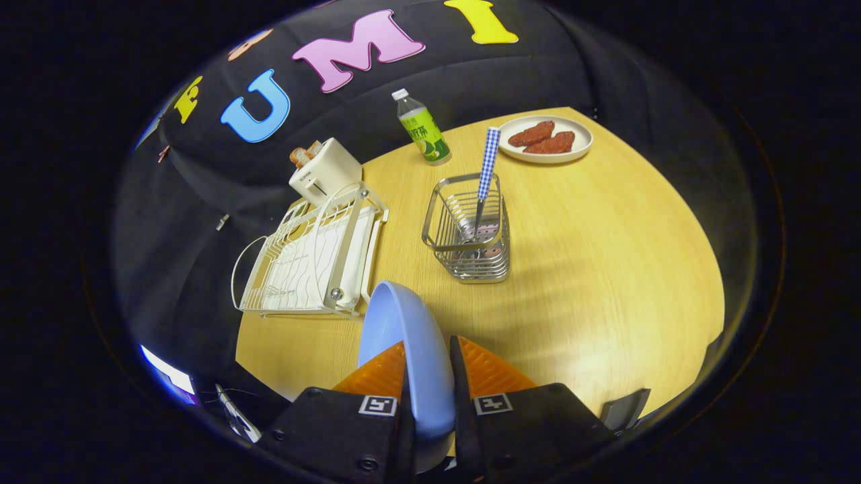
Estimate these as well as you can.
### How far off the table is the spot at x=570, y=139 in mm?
23

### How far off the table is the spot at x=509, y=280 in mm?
0

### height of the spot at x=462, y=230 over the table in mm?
17

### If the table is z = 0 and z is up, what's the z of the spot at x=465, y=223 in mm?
19

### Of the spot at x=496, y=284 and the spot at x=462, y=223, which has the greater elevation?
spot at x=462, y=223

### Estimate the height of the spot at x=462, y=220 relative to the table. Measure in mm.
26

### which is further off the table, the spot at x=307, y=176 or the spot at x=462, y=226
spot at x=307, y=176

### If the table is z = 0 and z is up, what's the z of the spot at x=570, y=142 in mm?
21

